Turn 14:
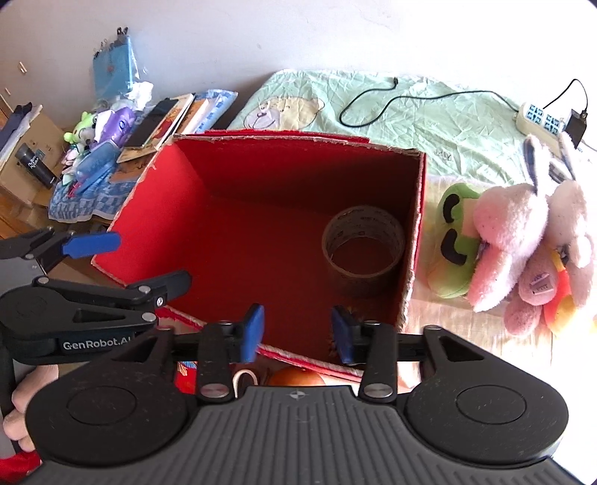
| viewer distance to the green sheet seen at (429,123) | 42 cm |
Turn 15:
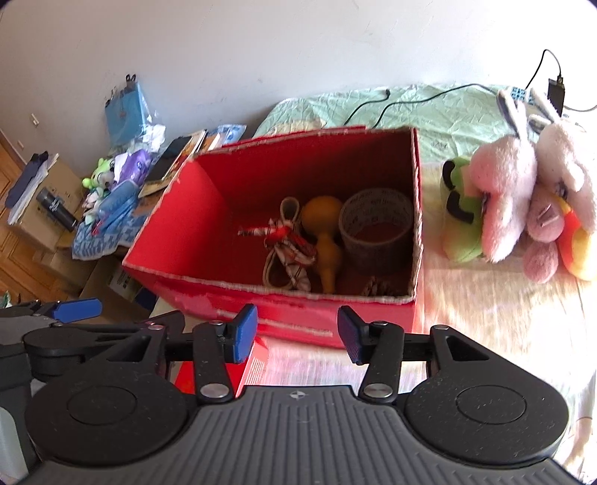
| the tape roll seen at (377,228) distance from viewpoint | 34 cm |
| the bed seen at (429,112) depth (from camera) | 47 cm |
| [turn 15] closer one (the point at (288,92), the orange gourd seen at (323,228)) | The orange gourd seen at (323,228) |
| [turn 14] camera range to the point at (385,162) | 24 cm |
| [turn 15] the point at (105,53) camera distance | 61 cm |
